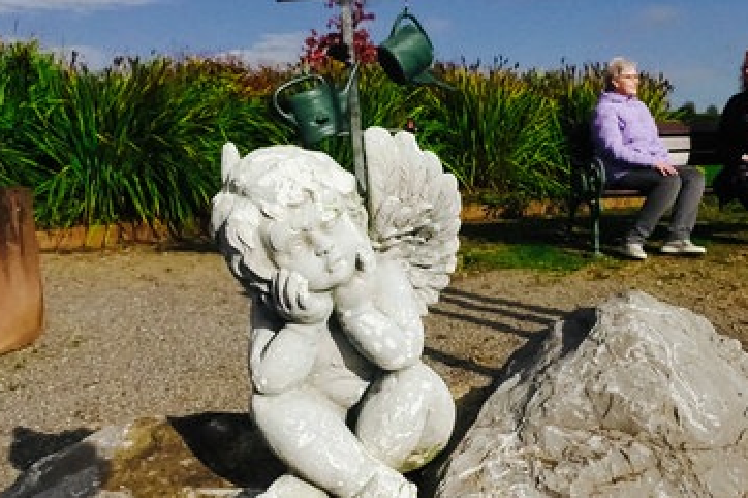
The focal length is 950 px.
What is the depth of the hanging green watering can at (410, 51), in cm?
252.5
